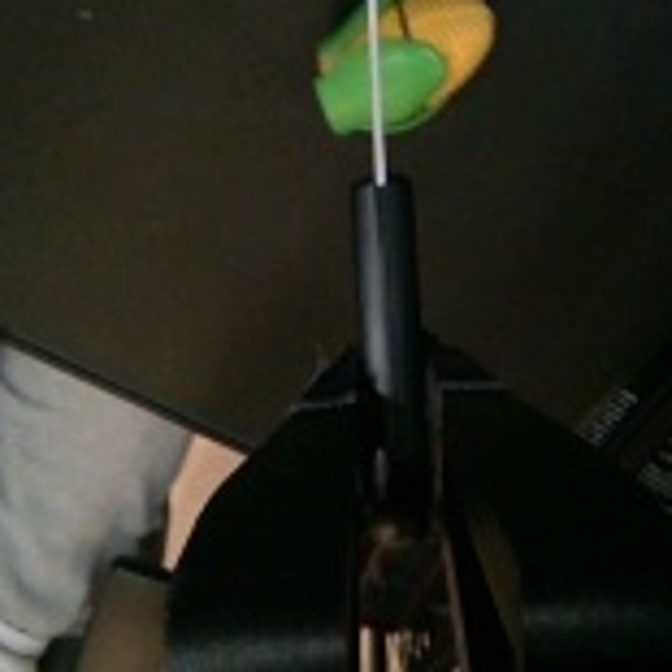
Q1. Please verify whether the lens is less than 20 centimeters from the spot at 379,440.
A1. Yes.

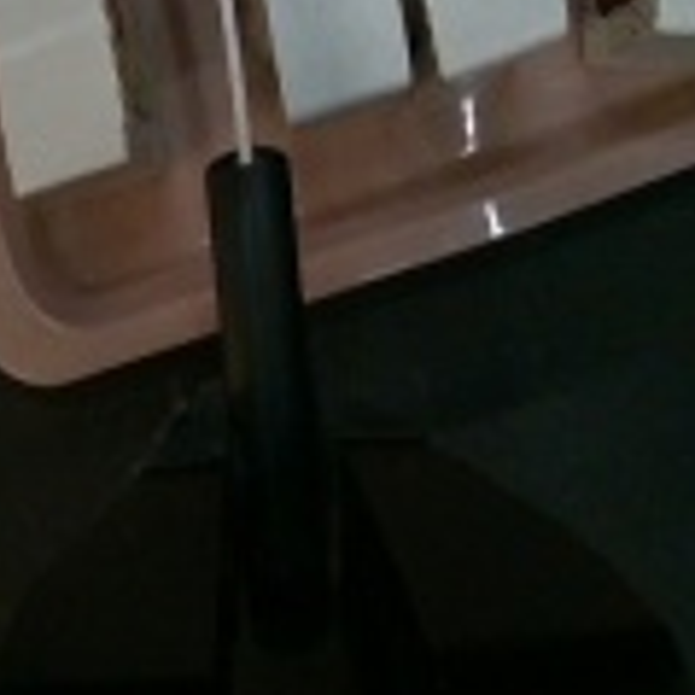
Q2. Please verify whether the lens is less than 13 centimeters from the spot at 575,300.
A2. No.

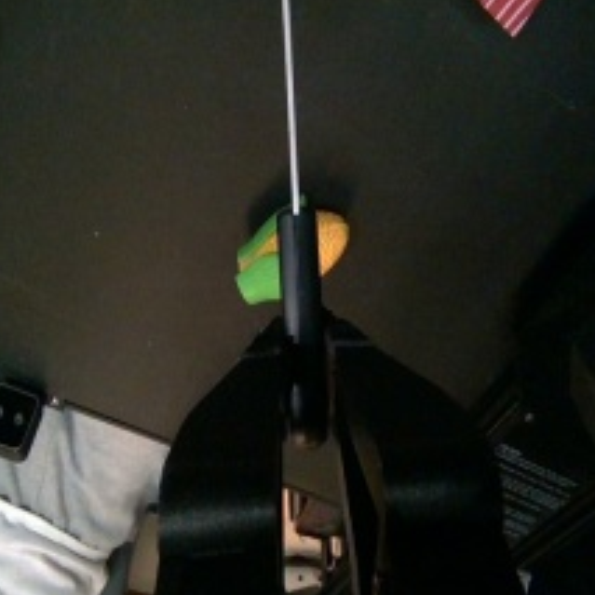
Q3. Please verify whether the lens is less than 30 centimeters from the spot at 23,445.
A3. No.

